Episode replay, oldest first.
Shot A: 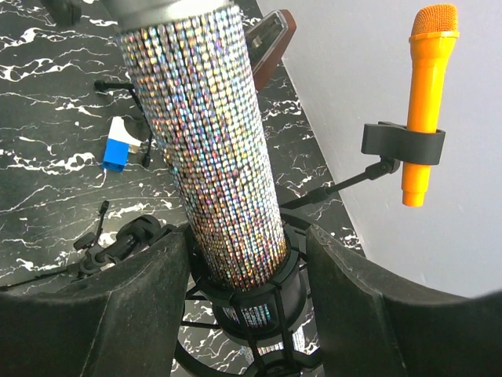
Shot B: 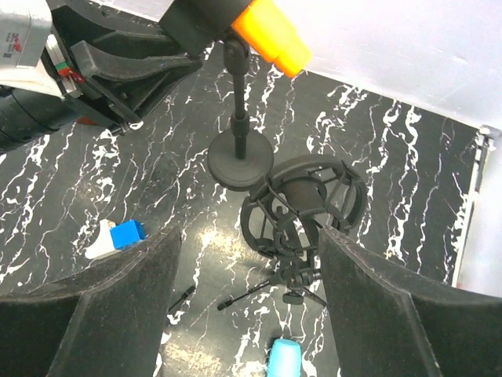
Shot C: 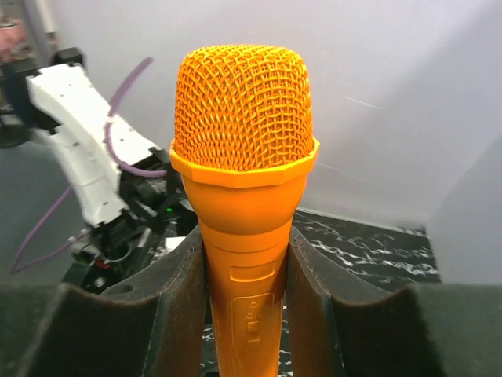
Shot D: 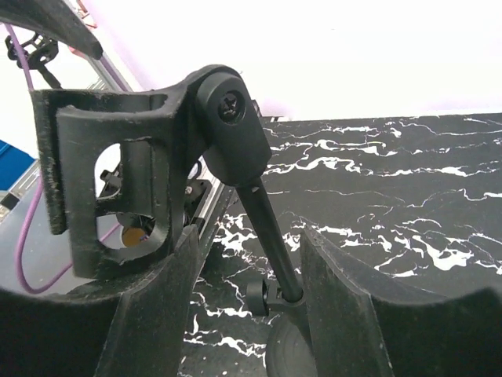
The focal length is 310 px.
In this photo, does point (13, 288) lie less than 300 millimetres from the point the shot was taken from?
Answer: No
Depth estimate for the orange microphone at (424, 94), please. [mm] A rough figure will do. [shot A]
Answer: ~356 millimetres
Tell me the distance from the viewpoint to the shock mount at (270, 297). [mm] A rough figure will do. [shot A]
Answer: ~129 millimetres
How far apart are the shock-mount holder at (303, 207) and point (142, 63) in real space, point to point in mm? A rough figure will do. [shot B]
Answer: ~162 millimetres
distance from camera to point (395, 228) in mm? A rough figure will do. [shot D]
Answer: ~368 millimetres
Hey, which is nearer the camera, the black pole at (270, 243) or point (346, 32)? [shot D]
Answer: The black pole at (270, 243)
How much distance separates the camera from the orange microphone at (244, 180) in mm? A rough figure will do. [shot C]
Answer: ~84 millimetres
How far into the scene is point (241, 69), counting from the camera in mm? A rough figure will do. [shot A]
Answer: ~97 millimetres
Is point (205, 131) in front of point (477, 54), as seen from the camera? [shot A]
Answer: Yes
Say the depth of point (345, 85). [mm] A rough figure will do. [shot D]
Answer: ~524 millimetres
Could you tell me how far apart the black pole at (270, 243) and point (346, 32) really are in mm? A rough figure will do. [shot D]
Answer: ~420 millimetres
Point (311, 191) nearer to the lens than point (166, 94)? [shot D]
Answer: No
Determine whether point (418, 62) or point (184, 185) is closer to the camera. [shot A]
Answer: Point (184, 185)
